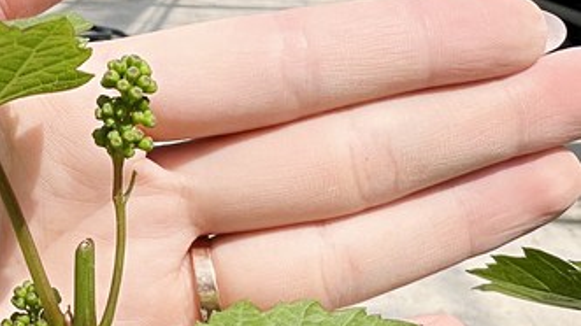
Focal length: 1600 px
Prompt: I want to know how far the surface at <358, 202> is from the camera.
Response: 368 mm.

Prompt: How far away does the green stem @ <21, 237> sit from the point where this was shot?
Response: 257 mm.

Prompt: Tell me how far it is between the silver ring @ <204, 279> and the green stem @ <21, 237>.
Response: 112 mm.

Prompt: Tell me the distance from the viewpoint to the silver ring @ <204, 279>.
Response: 364 mm.

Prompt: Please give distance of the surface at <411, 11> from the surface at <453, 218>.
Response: 49 mm.

